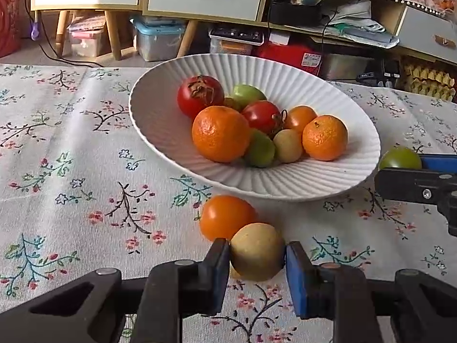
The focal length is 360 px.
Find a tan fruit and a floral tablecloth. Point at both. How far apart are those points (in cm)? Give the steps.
Tan fruit: at (257, 250), depth ≈ 14.6 cm
Floral tablecloth: at (3, 165), depth ≈ 22.9 cm
Gap in the image plane ≈ 20.1 cm
Depth gap = 22.9 − 14.6 = 8.3 cm
Distance = √(gap in the image plane² + depth gap²) = √(20.1² + 8.3²) = 21.7 cm
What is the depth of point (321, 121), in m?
0.275
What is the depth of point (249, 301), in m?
0.199
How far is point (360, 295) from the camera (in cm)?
8.3
